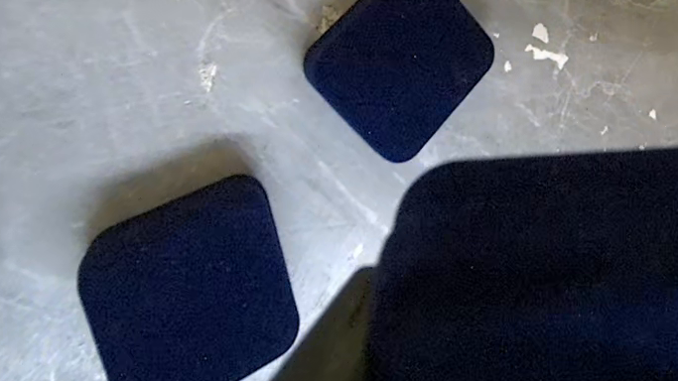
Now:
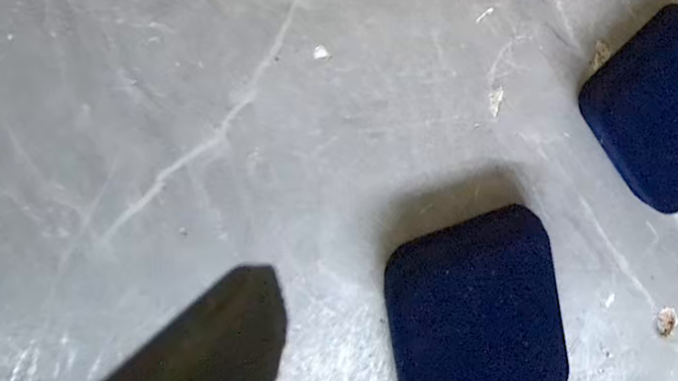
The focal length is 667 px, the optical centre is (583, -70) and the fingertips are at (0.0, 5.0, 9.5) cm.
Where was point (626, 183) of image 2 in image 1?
[363, 139]
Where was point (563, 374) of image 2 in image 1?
[292, 327]
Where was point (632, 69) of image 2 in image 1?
[355, 30]
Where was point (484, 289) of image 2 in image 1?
[190, 260]
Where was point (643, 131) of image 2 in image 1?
[368, 88]
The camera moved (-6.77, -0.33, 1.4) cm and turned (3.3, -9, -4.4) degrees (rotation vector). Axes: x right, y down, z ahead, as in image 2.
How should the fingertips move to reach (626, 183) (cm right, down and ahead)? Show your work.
Match in image 1: (363, 139)
Lens distortion: small
Corrected for the turn = (363, 139) rotated by (-3.3, 9, 4.4) degrees = (455, 159)
Shift in x = 455 - 626 = -171 px
Pixels from centre = 455 - 583 = -128 px
Depth = (focal length * move right - pixels from centre * move ahead) / shift = (667 * (-6.77) - (-128) * 1.4) / (-171) = (-4515.59 - (-179.2)) / (-171) = -4336.39 / (-171) = 25.4 cm
Right of the camera: about 1.6 cm
Down from the camera: about 9.0 cm
From the fingertips = (right, down, depth) - fingertips = (1.6, 9.0, 25.4) - (0.0, 5.0, 9.5) = (1.6, 4.0, 15.9) cm
Between the fingers? no
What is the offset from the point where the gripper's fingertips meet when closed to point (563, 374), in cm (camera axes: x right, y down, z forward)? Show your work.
Match in image 1: (292, 327)
Lens distortion: small
Corrected for the turn = (292, 327) rotated by (-3.3, 9, 4.4) degrees = (372, 336)
Shift in x = 372 - 563 = -191 px
Pixels from centre = 372 - 583 = -211 px
Depth = (focal length * move right - pixels from centre * move ahead) / shift = (667 * (-6.77) - (-211) * 1.4) / (-191) = (-4515.59 - (-295.4)) / (-191) = -4220.19 / (-191) = 22.1 cm
Right of the camera: about -0.7 cm
Down from the camera: about 13.8 cm
From the fingertips = (right, down, depth) - fingertips = (-0.7, 13.8, 22.1) - (0.0, 5.0, 9.5) = (-0.7, 8.8, 12.6) cm
Between the fingers? no
